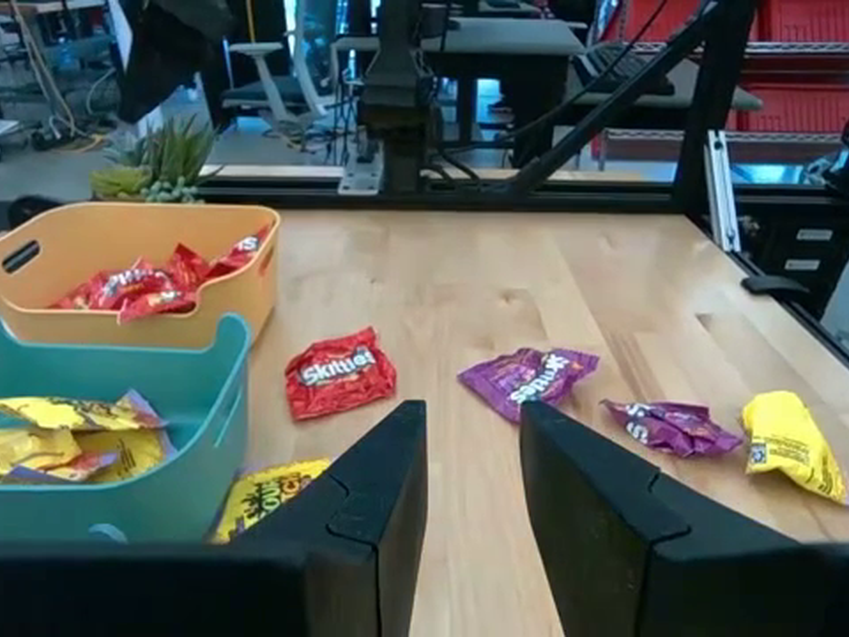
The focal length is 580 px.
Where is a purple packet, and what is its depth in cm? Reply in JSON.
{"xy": [531, 374], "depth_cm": 41.8}
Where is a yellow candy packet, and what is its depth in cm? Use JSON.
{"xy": [791, 450], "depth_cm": 33.7}
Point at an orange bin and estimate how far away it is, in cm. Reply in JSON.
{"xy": [92, 237], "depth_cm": 50.7}
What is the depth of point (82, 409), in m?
0.319
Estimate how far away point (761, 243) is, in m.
0.761
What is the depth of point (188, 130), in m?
0.594
